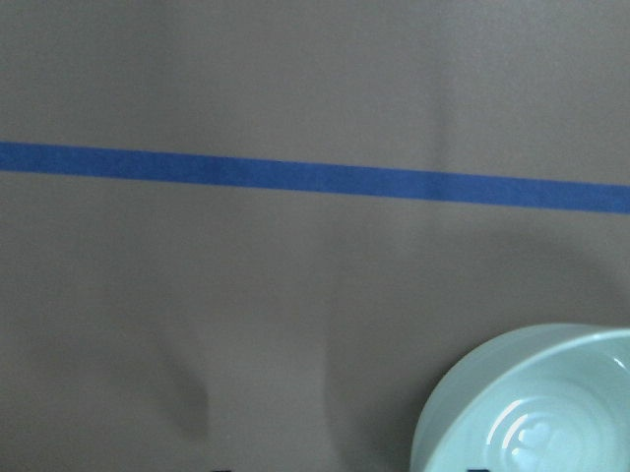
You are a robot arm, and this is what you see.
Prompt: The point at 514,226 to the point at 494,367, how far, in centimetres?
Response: Approximately 5.0 cm

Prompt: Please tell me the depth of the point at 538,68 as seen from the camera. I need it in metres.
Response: Approximately 0.159 m

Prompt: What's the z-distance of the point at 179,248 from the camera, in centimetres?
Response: Approximately 16.2 cm

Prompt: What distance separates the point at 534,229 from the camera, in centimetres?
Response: Approximately 16.4 cm

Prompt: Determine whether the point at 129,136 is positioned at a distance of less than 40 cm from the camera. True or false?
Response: True

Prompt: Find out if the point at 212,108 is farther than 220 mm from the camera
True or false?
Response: False

